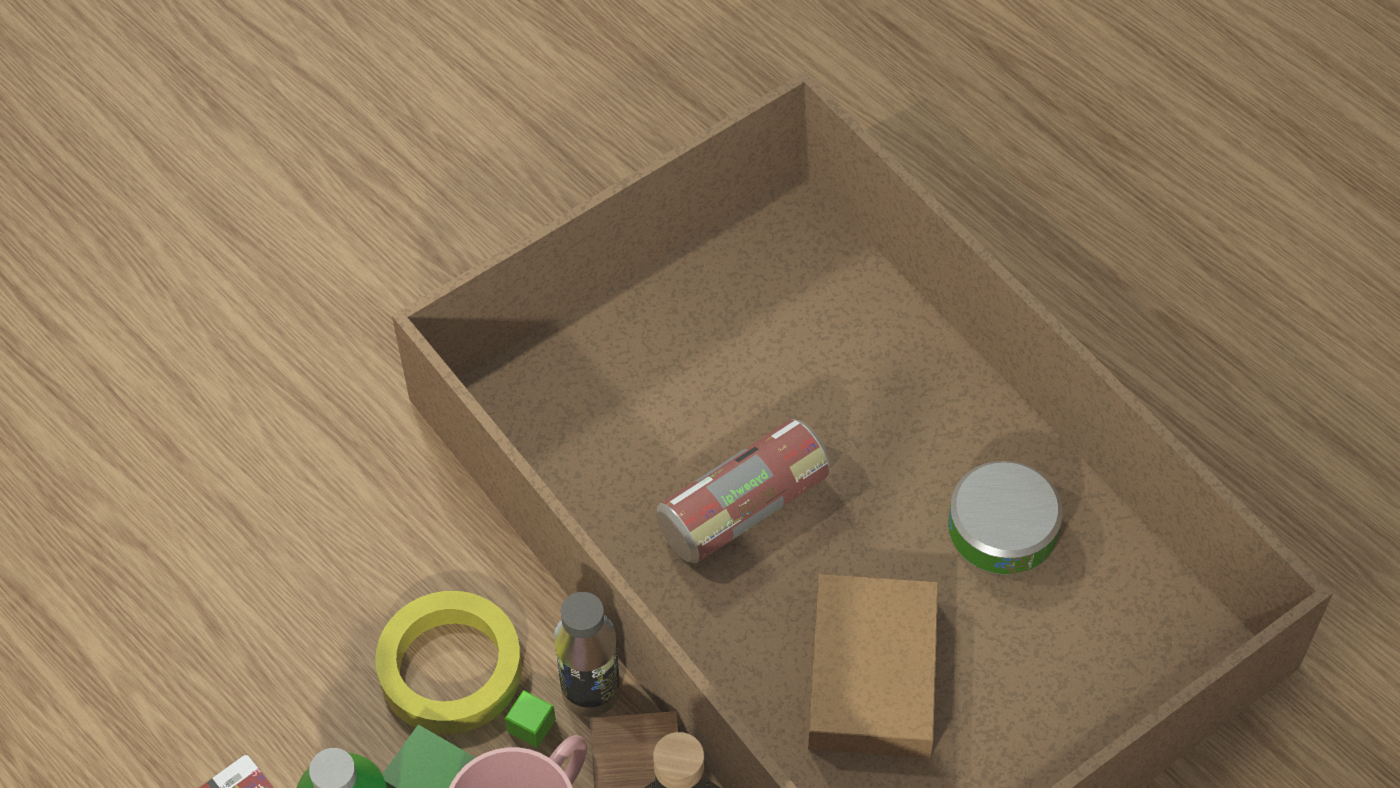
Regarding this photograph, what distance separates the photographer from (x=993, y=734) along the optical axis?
174.7 cm

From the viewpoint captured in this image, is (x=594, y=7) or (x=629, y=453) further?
(x=594, y=7)

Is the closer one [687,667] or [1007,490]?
[687,667]

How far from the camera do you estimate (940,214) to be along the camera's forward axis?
6.096 ft

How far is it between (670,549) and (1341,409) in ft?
1.798

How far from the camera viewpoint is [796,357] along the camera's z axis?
192.8 cm

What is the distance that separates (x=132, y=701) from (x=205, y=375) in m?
0.290

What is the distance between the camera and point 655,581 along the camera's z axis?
1.819 m

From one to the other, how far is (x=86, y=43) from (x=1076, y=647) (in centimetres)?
102.4

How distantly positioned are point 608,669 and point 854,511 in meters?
0.255

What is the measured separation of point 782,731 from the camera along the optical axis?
1.750 meters

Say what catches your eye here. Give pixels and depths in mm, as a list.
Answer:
- can (743, 490): 1802 mm

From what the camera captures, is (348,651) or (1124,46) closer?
(348,651)

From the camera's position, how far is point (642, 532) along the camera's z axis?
6.043 ft

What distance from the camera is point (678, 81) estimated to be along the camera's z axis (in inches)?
82.26

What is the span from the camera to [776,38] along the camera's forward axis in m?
2.115

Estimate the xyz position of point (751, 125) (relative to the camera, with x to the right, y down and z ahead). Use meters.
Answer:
(0.042, -0.217, 1.928)

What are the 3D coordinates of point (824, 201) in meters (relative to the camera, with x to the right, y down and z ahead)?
(0.105, -0.162, 2.013)
